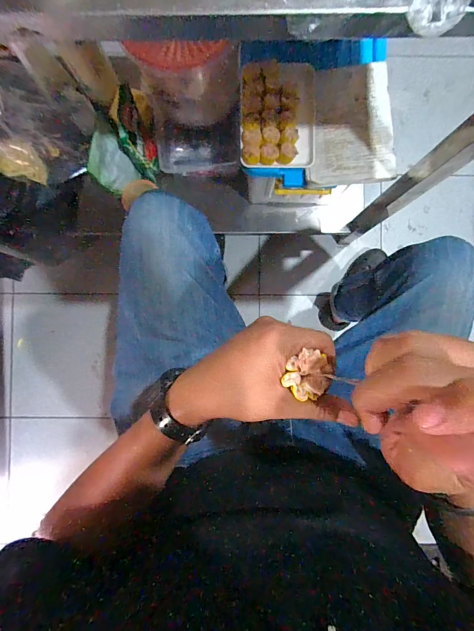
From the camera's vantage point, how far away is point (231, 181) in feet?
2.929

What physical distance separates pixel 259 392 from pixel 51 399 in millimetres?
1056

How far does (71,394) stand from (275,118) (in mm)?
1024

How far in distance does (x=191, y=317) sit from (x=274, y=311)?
62.0 cm

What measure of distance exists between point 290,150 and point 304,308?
516 millimetres

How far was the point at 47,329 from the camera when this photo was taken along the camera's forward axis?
3.477 feet

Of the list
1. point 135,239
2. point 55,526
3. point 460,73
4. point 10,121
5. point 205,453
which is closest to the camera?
point 55,526

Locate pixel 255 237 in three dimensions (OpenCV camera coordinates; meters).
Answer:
(0.060, -0.256, 1.047)

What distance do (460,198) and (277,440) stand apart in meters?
1.036

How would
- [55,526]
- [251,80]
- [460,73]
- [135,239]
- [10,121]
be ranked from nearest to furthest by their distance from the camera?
[55,526] → [135,239] → [251,80] → [10,121] → [460,73]

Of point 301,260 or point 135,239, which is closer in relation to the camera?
point 135,239

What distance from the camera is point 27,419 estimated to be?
1.039 meters

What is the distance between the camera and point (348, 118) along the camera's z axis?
0.652 meters

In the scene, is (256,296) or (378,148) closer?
(378,148)

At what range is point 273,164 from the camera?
0.641m

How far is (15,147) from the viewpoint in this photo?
2.642 feet

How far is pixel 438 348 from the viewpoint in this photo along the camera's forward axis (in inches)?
6.46

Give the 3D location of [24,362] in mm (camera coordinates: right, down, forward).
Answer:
(-692, 152, 1043)

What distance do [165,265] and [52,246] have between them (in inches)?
29.02

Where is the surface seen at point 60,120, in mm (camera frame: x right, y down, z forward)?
(-441, -487, 797)

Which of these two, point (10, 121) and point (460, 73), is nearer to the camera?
point (10, 121)

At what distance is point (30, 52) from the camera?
2.444ft

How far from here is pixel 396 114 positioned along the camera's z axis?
1088mm
